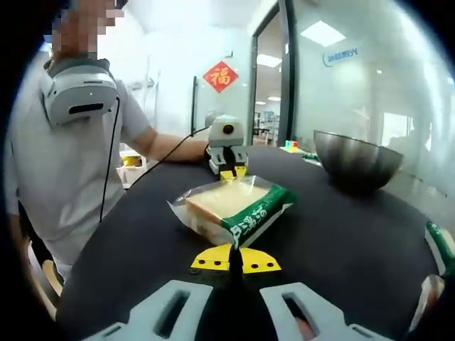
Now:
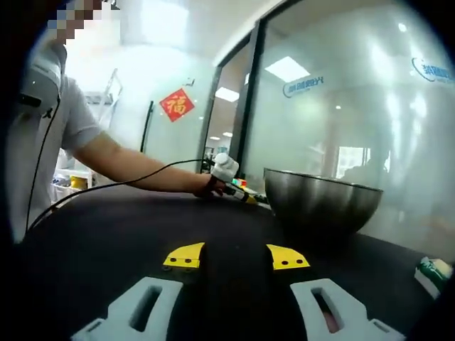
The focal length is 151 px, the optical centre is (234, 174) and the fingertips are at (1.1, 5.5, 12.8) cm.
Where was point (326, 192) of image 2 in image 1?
[359, 151]
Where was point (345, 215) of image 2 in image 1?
[373, 171]
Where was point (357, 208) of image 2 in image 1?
[382, 166]
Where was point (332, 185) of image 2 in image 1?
[363, 145]
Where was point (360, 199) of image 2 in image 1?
[384, 158]
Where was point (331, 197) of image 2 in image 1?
[362, 155]
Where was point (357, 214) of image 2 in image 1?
[382, 171]
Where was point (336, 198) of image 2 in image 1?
[366, 156]
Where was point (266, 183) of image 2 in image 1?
[316, 143]
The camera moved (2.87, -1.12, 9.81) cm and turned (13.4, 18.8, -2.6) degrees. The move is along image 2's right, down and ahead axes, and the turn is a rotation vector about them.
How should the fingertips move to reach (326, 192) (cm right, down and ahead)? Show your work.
In image 1: (359, 151)
Lens distortion: too large to triangulate
Depth by eye ~ 18.0 cm
Right of the camera ~ 12.9 cm
Down from the camera ~ 2.6 cm
Offset = (right, down, depth) - fingertips = (12.9, 2.6, 18.0) - (1.1, 5.5, 12.8) = (11.8, -2.9, 5.2) cm
Between the fingers? no
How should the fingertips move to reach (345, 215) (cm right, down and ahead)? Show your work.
In image 1: (373, 171)
Lens distortion: too large to triangulate
Depth by eye ~ 17.0 cm
Right of the camera ~ 16.2 cm
Down from the camera ~ 6.0 cm
Offset = (right, down, depth) - fingertips = (16.2, 6.0, 17.0) - (1.1, 5.5, 12.8) = (15.1, 0.5, 4.2) cm
Between the fingers? no
